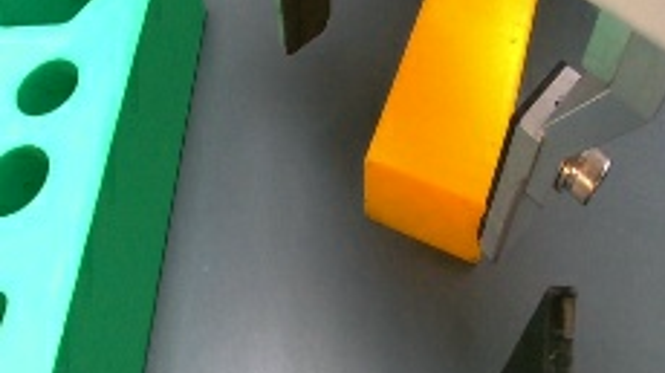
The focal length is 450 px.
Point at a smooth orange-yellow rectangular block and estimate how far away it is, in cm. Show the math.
Position in the image: (438, 143)
Edges: (397, 74), (513, 101)
Size in pixels = sqrt((513 - 397)**2 + (101 - 74)**2) = 119 px
Physical size ~ 4.7 cm
Distance from the camera = focal length * physical size / size in pixels = 450 * 4.7 / 119 = 17.8 cm
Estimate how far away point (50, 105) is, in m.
0.18
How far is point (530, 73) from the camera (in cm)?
23.1
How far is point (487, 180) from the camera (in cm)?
16.5
